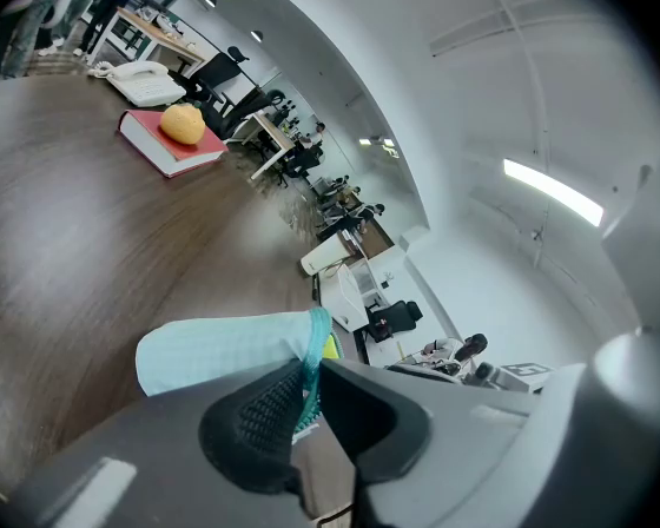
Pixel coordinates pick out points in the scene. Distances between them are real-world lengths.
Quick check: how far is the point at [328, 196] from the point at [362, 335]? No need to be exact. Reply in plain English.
In the real scene, the point at [328, 196] and the point at [362, 335] are separated by 4.2 meters, point to point.

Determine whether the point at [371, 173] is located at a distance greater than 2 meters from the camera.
Yes

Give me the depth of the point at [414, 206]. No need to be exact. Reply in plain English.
From where the picture was taken, the point at [414, 206] is about 4.0 meters away.

